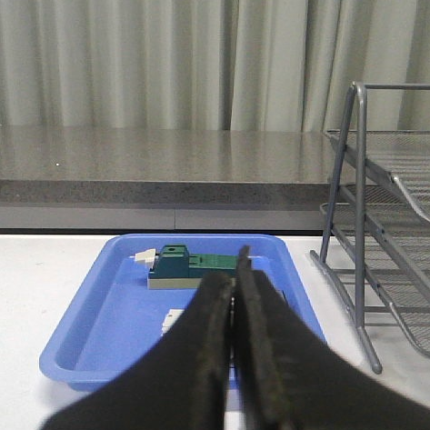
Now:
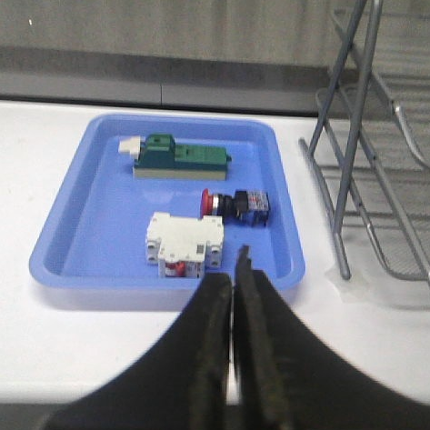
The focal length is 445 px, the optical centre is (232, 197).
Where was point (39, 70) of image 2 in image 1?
[62, 202]
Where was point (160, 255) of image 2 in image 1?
hidden
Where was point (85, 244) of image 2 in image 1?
[98, 348]
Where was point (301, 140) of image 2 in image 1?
[312, 252]
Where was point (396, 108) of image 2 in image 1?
[395, 178]
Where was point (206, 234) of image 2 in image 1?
hidden
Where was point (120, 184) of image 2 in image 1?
[134, 294]
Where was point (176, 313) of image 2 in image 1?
hidden
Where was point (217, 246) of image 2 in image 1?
hidden
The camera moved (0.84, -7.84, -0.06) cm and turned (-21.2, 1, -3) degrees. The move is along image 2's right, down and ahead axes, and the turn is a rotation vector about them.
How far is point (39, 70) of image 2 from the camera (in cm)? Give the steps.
Same point in image 1: (62, 202)
Lens distortion: small
With the camera's turn undone = (62, 202) rotated by (21.2, -1, 3) degrees = (45, 19)
Shift in y = 19 − 70 = -51 px
Pixels from centre = 19 − 197 = -178 px
Depth = (focal length × move down − pixels from centre × move ahead) / shift = (445 × (-7.84) − (-178) × (-0.06)) / (-51) = (-3488.8 − 10.68) / (-51) = -3499.48 / (-51) = 68.6 cm
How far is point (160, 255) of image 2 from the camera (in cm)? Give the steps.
Same point in image 1: hidden, so can't triangulate
Depth by eye ≈ 42.6 cm
